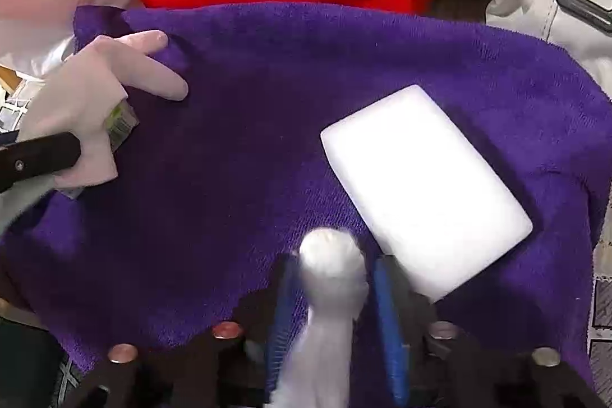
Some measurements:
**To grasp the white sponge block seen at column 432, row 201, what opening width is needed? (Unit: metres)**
0.050 m

